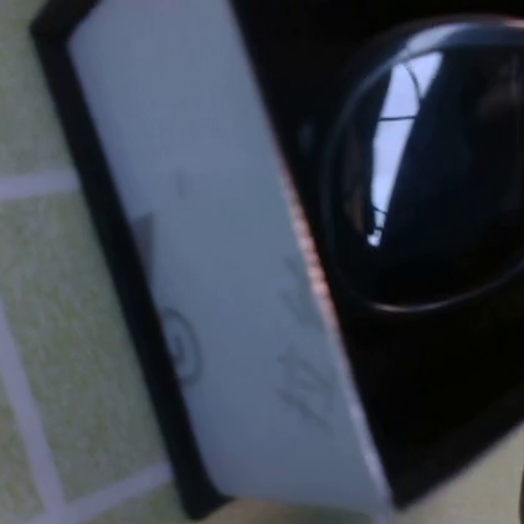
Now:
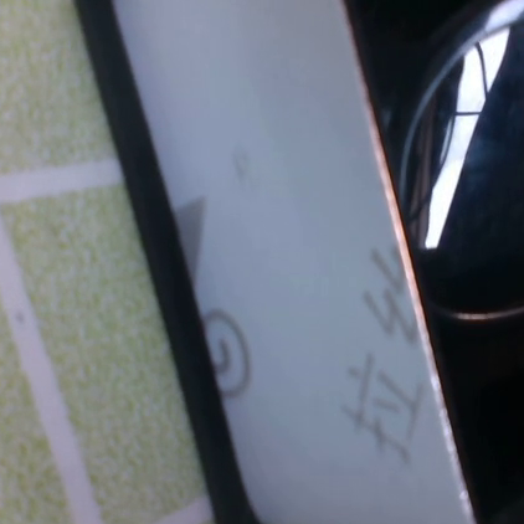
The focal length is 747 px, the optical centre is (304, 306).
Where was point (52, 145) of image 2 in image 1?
[19, 156]
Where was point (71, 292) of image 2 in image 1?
[34, 282]
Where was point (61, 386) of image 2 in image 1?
[24, 363]
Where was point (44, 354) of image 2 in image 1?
[9, 335]
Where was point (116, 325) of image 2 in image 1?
[73, 312]
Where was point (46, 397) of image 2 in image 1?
[11, 373]
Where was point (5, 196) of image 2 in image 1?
out of view
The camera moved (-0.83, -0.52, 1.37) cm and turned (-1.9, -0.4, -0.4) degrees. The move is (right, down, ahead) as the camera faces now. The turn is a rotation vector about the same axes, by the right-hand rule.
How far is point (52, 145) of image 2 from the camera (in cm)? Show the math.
In image 1: (19, 156)
Lens distortion: small
With the camera's turn undone = (19, 156) rotated by (1.9, 0.4, 0.4) degrees = (24, 128)
Parallax in x = 24 − 52 = -28 px
Pixels from centre = 24 − 304 = -280 px
Depth = (focal length × move right − pixels from centre × move ahead) ÷ parallax = (747 × (-0.83) − (-280) × 1.37) ÷ (-28) = (-620.01 − (-383.6)) ÷ (-28) = -236.41 ÷ (-28) = 8.4 cm
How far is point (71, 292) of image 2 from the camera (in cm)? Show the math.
In image 1: (34, 282)
Lens distortion: small
With the camera's turn undone = (34, 282) rotated by (1.9, 0.4, 0.4) degrees = (40, 255)
Parallax in y = 255 − 292 = -37 px
Pixels from centre = 255 − 306 = -51 px
Depth = (focal length × move down − pixels from centre × move ahead) ÷ parallax = (747 × (-0.52) − (-51) × 1.37) ÷ (-37) = (-388.44 − (-69.87)) ÷ (-37) = -318.57 ÷ (-37) = 8.6 cm
